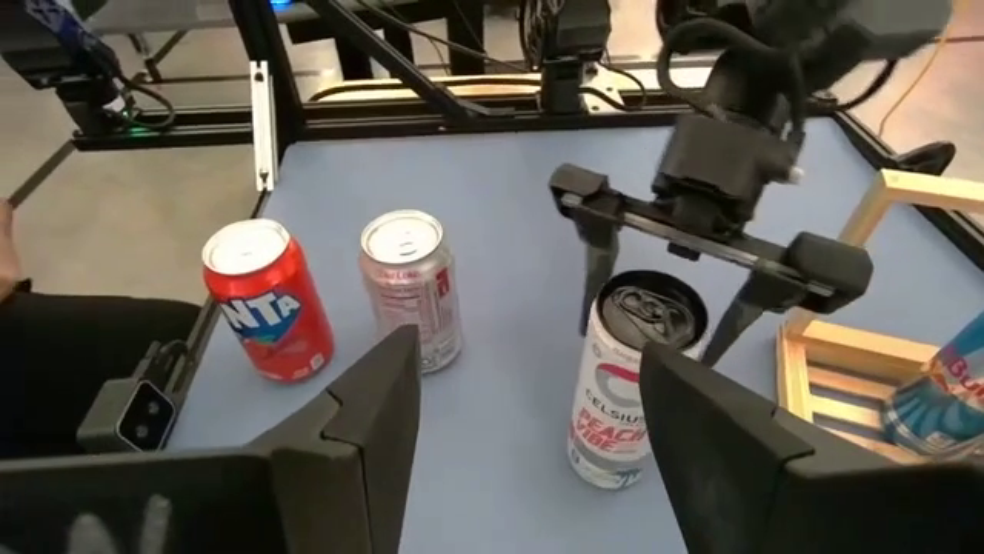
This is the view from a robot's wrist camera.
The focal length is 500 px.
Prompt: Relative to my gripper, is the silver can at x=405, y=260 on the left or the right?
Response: Left.

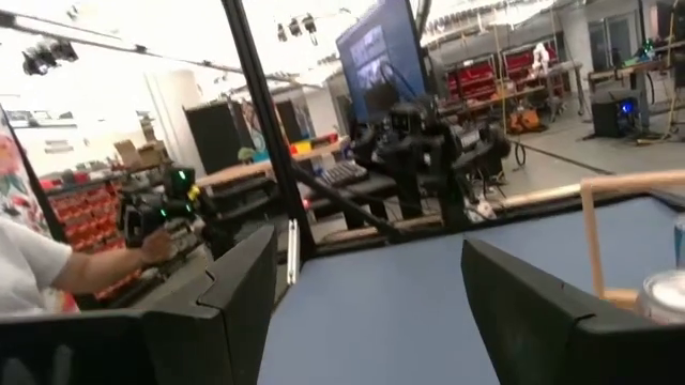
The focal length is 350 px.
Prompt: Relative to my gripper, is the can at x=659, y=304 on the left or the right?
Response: Right.

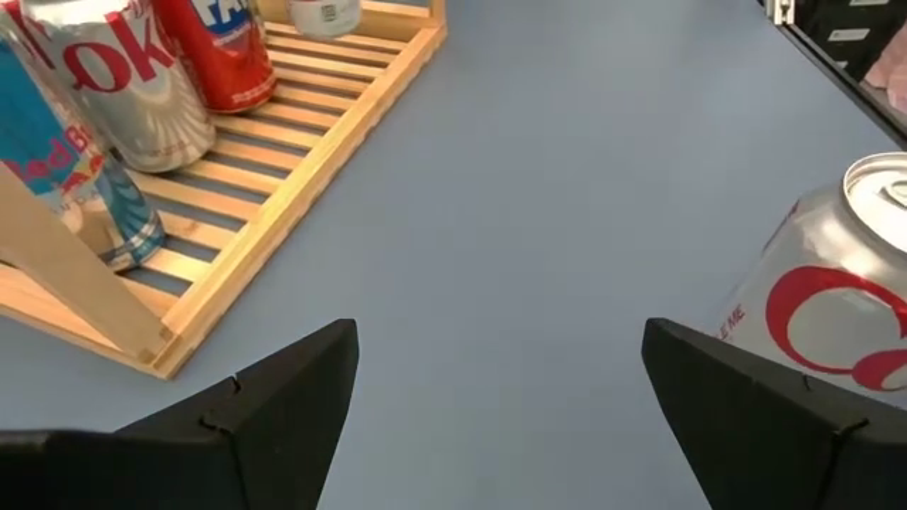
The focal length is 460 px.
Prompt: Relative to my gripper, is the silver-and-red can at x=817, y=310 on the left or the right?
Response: Right.

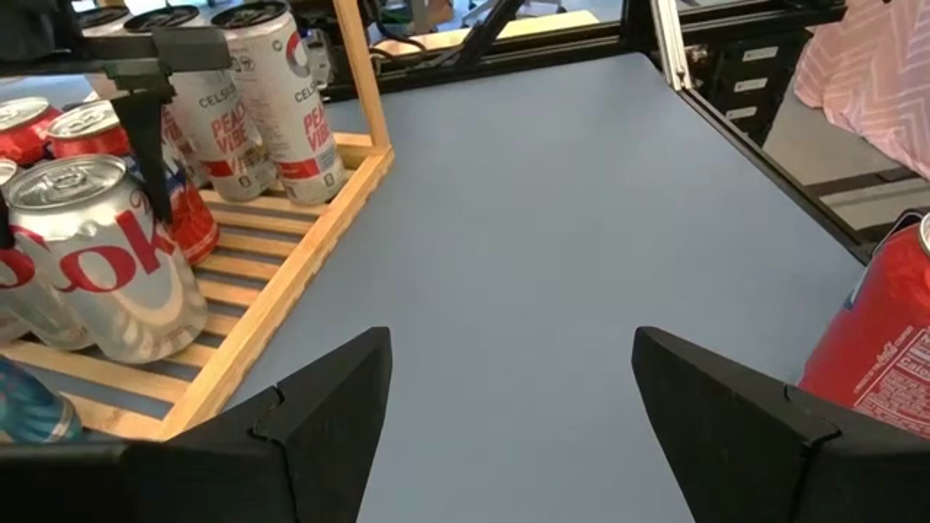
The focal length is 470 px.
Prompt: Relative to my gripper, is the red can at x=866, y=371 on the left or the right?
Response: Right.

